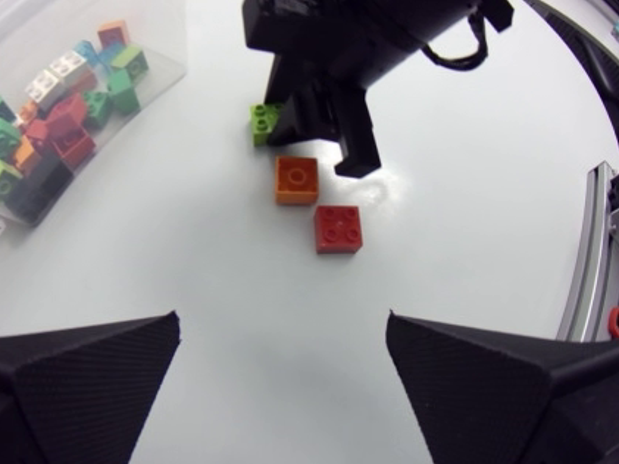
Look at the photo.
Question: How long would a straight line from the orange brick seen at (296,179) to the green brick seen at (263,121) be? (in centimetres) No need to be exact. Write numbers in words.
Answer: six centimetres

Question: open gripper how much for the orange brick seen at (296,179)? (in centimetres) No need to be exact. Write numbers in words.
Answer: three centimetres

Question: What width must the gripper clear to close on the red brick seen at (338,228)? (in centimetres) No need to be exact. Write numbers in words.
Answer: three centimetres

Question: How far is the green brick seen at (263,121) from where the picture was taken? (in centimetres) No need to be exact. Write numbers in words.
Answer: twenty-seven centimetres

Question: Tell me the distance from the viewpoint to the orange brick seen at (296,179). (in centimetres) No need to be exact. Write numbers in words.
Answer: twenty-six centimetres

